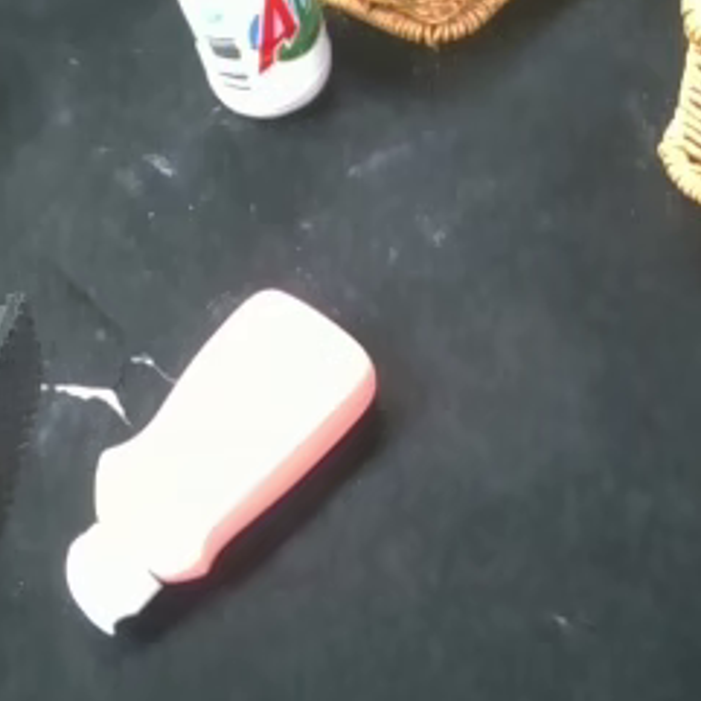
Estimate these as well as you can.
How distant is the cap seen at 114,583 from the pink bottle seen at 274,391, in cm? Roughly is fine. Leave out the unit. 8
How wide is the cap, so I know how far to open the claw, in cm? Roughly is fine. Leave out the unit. 2
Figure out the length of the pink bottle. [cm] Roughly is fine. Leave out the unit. 12
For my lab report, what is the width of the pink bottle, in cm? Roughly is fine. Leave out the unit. 4
